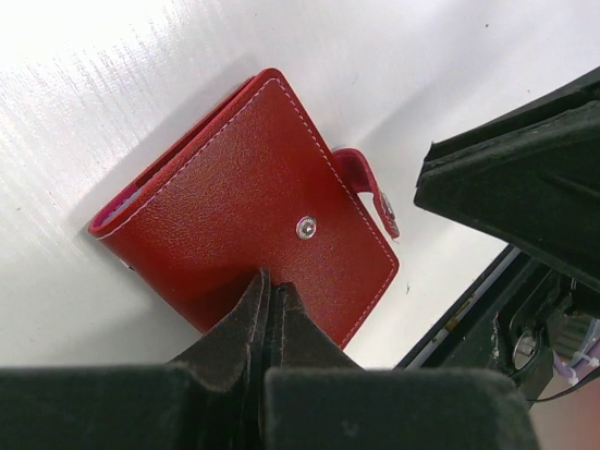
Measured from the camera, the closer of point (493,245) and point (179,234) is point (179,234).
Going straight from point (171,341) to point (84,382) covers 12 cm.
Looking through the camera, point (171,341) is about 15 cm away.
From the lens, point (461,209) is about 13 cm away.
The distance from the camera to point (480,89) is 23 cm.
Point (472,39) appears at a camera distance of 22 cm.
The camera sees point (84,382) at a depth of 3 cm.
